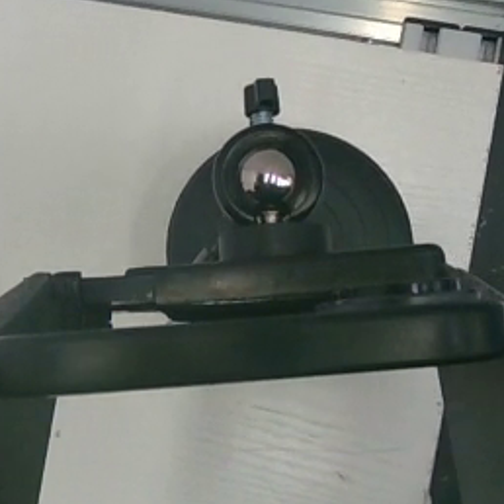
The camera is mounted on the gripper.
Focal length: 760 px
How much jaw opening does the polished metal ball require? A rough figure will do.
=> About 13 mm.
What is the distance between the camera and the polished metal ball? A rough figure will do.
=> About 181 mm.
